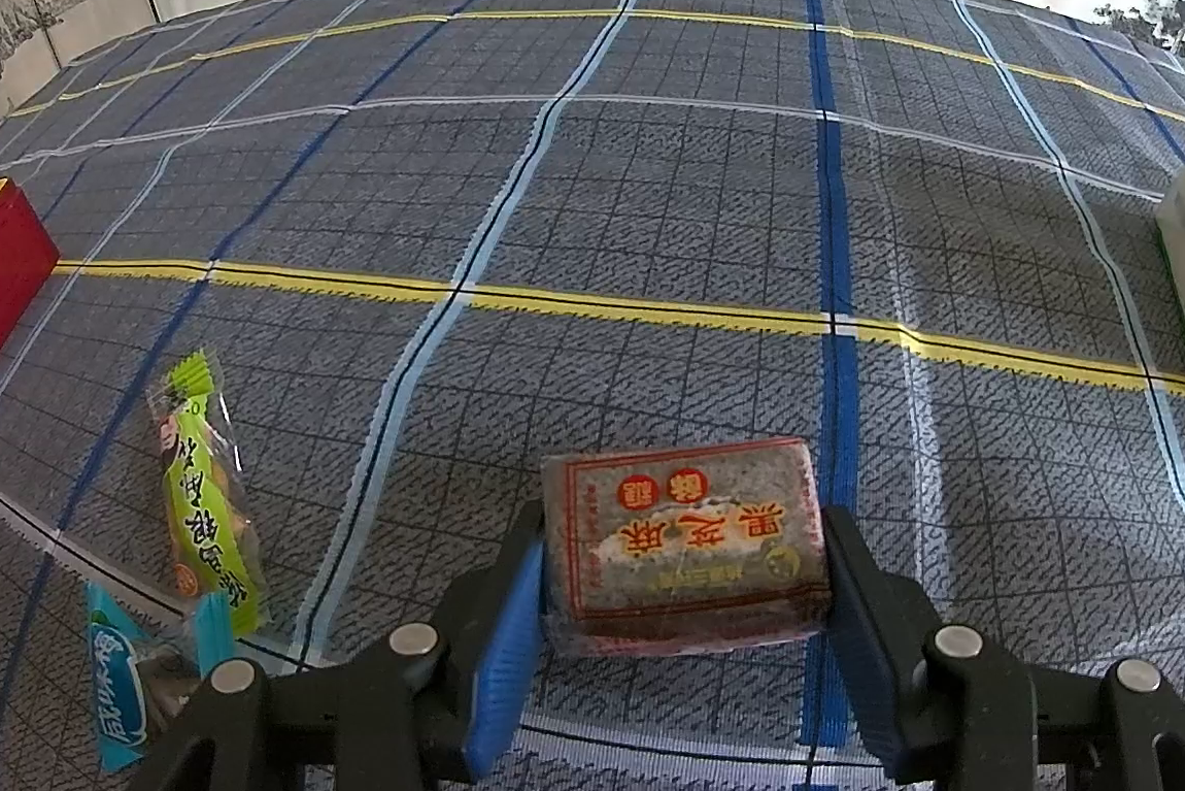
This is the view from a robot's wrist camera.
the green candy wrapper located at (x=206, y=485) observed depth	11.4 cm
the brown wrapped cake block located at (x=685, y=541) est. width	4.7 cm
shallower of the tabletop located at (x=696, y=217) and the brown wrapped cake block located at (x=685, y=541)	The brown wrapped cake block
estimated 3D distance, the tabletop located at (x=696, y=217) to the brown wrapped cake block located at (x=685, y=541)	11.5 cm
